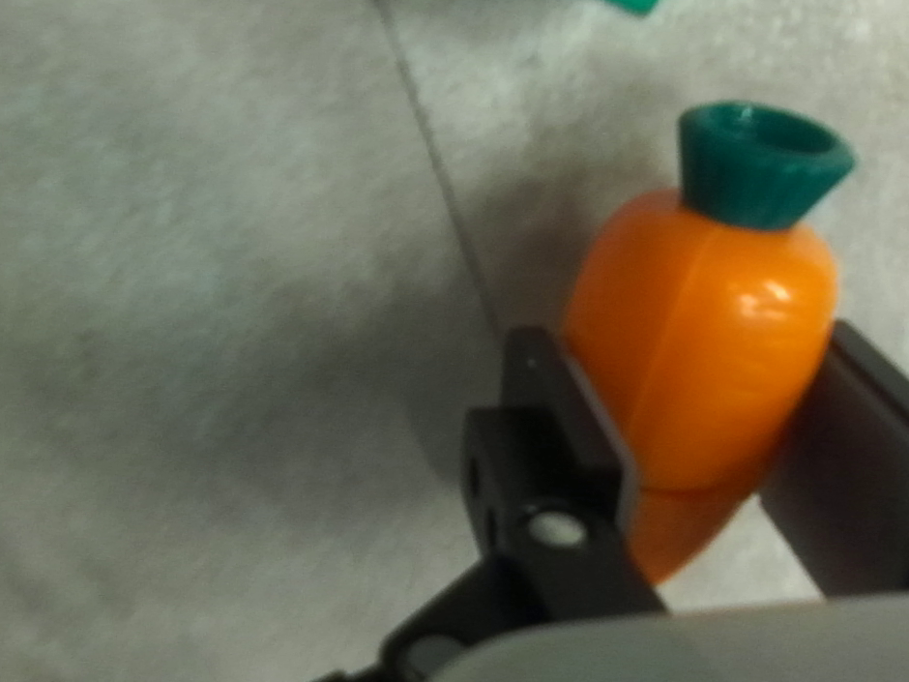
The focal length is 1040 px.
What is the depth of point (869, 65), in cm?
15.1
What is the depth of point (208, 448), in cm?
19.5
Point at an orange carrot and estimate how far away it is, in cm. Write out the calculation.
Location: (702, 327)
Edges: (580, 273), (805, 388)
Apparent size = √((805 - 580)² + (388 - 273)²) = 253 px
Physical size ≈ 3.3 cm
Distance = focal length · physical size / apparent size = 1040 · 3.3 / 253 = 13.6 cm
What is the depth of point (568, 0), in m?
0.147
